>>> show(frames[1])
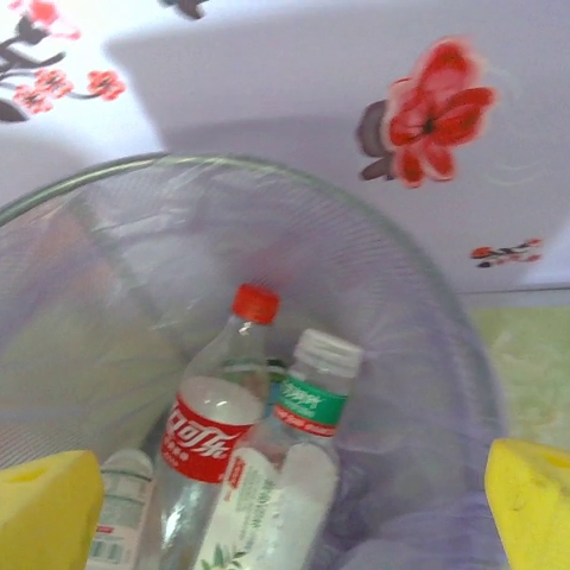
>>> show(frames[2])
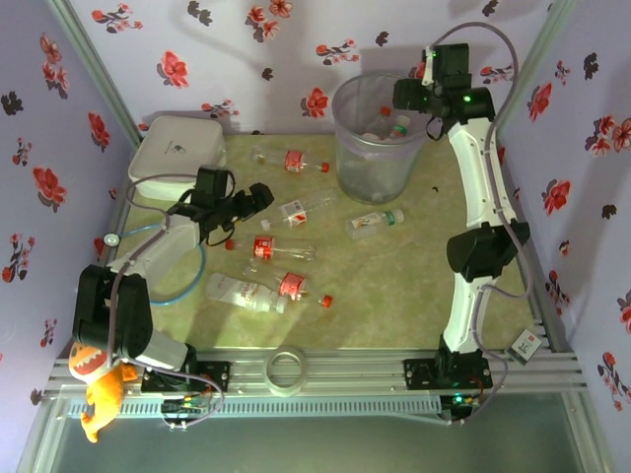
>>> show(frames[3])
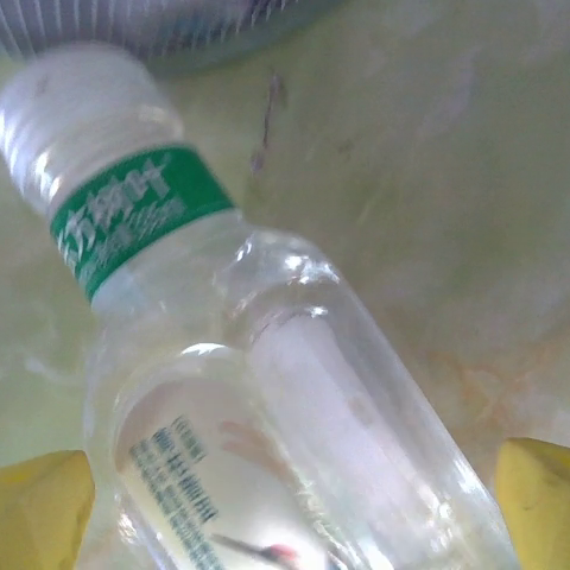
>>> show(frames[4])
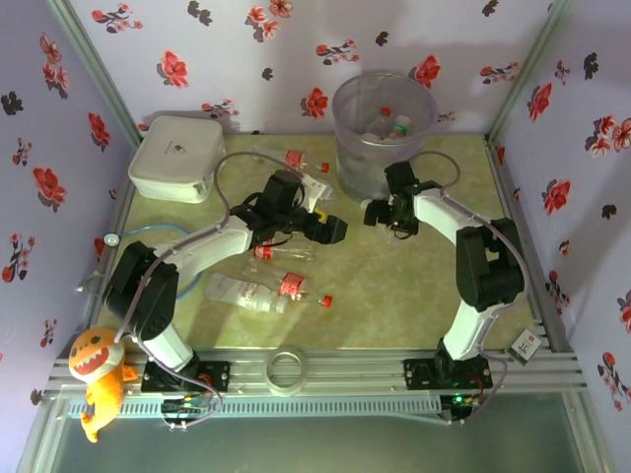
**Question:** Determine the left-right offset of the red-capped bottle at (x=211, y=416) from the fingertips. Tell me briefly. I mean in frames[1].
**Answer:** 4.7cm to the left or so.

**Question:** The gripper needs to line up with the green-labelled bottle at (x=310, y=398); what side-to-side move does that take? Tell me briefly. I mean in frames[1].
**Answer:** Around 1.4cm to the right.

